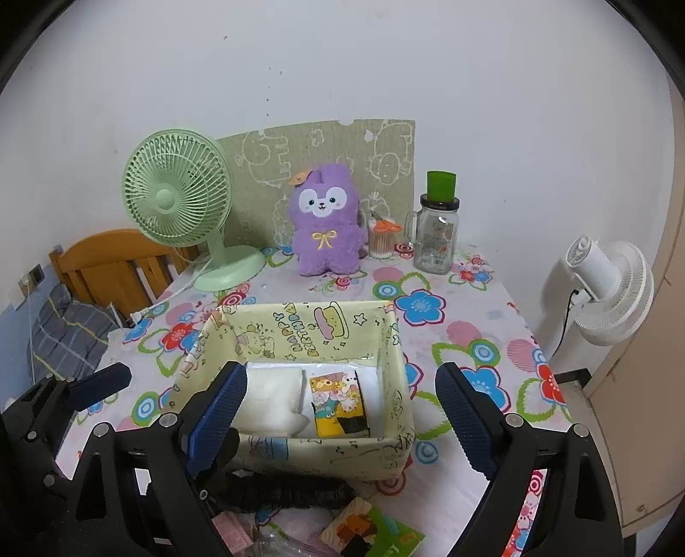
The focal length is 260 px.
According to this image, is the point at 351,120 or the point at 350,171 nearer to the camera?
the point at 351,120

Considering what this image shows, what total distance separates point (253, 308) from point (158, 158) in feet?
0.985

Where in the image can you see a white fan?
(610, 290)

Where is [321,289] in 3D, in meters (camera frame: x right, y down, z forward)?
(-0.033, -0.006, 0.466)

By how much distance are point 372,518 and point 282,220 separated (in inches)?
22.97

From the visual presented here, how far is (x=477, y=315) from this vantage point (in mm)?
374

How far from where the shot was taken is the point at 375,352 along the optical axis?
0.295 meters

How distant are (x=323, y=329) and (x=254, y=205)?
422 millimetres

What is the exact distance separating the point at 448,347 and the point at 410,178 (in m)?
0.366

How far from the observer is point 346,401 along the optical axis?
0.805 feet

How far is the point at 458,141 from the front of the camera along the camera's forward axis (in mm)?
449

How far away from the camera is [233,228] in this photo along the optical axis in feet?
1.993

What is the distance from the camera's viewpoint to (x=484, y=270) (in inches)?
18.93

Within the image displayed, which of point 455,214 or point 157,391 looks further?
point 455,214

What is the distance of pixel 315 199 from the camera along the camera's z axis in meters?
0.471

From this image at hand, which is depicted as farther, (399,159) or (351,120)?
(399,159)

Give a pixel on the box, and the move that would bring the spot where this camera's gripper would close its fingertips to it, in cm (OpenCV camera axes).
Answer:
(397,343), offset (4.7, 0.6, 8.9)

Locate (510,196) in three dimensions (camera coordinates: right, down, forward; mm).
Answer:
(399, -228, 497)

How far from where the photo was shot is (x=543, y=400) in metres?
0.235
